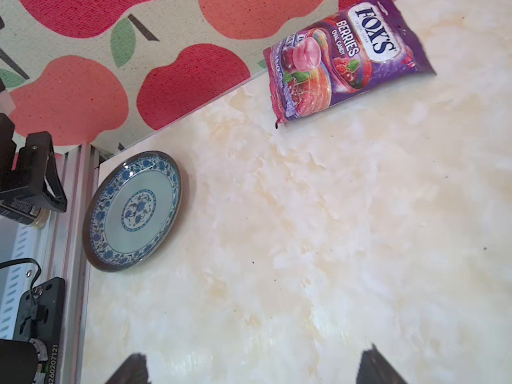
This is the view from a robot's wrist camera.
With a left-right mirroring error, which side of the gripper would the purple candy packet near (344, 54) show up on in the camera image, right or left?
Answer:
left
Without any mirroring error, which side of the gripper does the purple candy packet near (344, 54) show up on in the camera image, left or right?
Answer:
right
